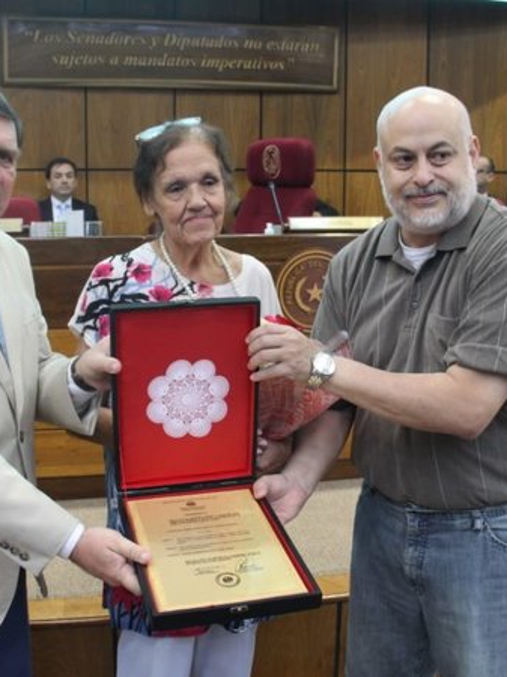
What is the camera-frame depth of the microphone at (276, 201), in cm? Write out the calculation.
Edges: (271, 180), (282, 228)
Actual size parallel to the image plane ≈ 24.3 cm
Size in the image = √((282 - 271)² + (228 - 180)²) = 49 px
Focal length ≈ 810 px
Depth = focal length · actual size / size in the image = 810 · 24.3 / 49 = 401.7 cm
